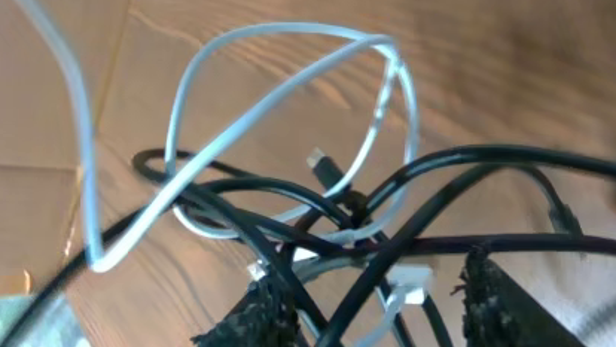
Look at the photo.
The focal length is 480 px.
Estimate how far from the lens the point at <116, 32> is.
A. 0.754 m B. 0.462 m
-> A
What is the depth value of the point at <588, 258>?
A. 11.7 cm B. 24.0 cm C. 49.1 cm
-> B
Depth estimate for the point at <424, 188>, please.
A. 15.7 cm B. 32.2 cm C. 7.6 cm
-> B
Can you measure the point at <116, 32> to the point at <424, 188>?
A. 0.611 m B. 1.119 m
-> A
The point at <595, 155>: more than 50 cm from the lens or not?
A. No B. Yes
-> A
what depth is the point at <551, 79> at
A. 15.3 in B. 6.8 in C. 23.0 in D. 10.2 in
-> D
